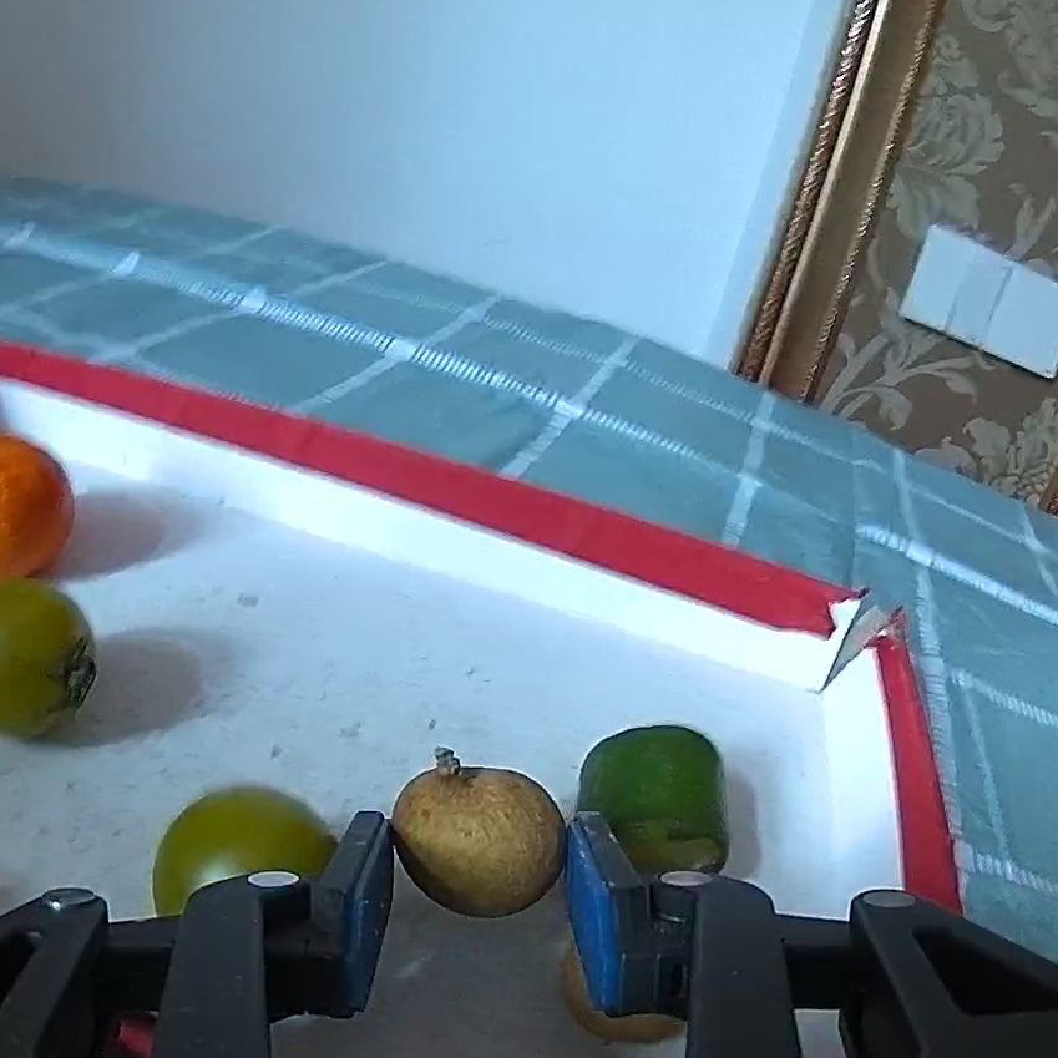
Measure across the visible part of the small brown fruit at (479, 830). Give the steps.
Physical span ~ 2.3 cm
Opposite edges: (453, 910), (499, 769)
Apparent span = sqrt((499 - 453)**2 + (910 - 769)**2) = 148 px
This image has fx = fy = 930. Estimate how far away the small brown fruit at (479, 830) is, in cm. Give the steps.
Depth = focal length * physical span / apparent span = 930 * 2.3 / 148 = 14.5 cm
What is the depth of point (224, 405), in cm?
28.1
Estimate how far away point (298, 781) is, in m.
0.202
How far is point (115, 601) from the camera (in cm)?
23.6
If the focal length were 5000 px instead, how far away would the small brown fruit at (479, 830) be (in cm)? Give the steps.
Depth = focal length * physical span / apparent span = 5000 * 2.3 / 148 = 77.7 cm
